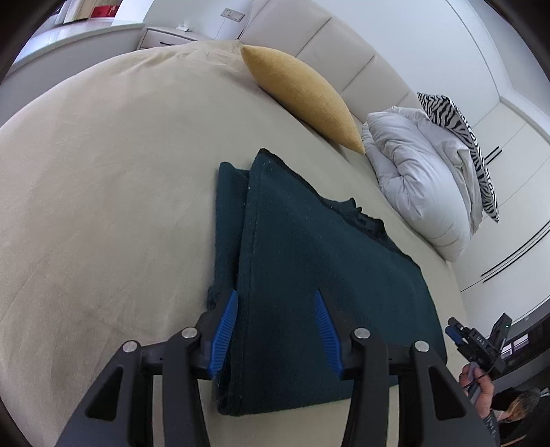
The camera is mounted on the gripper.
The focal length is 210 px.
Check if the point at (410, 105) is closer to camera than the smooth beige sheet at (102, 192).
no
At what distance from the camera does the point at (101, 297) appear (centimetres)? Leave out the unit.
8.2
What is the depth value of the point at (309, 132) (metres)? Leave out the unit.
0.427
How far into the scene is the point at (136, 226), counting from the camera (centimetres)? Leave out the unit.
11.8
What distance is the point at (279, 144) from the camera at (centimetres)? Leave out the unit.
30.4
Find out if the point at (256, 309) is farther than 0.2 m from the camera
no
